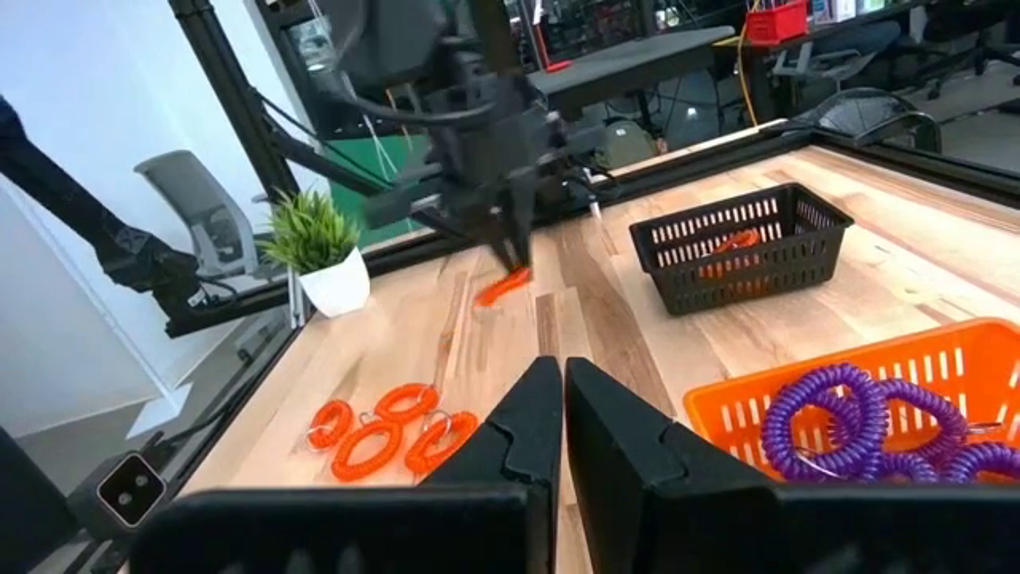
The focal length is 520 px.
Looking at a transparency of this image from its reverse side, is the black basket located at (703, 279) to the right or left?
Left.
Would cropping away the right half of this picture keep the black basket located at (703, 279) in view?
No.
